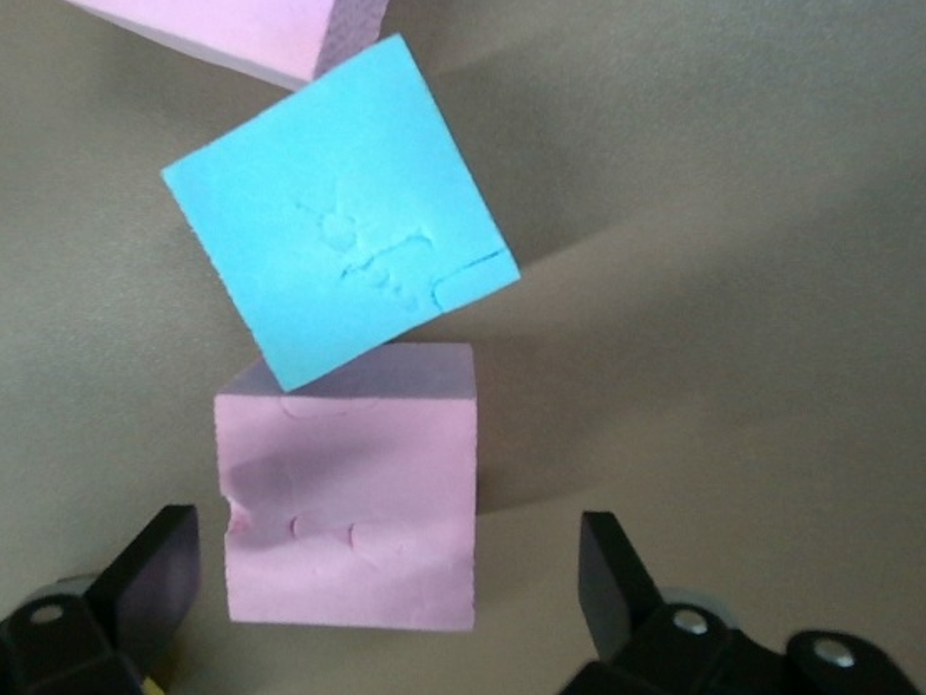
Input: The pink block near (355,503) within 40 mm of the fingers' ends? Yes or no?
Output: Yes
